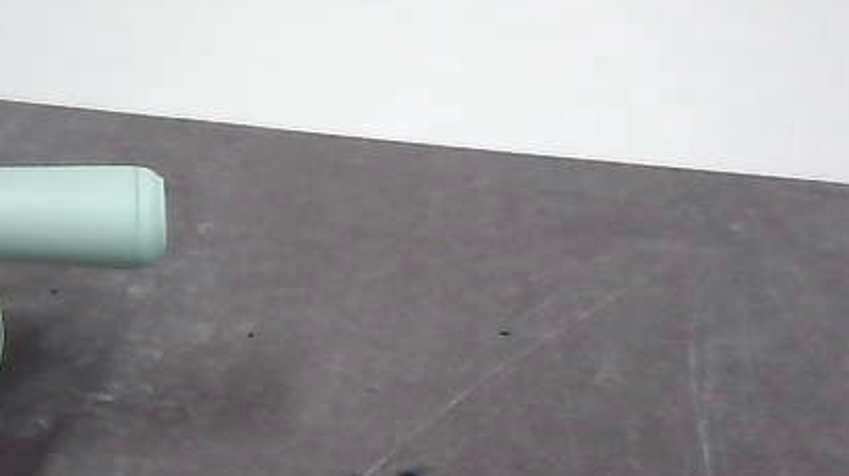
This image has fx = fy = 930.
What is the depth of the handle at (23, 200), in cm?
28.0
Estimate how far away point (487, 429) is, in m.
0.392
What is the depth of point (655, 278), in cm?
54.4
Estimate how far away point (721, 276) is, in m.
0.556
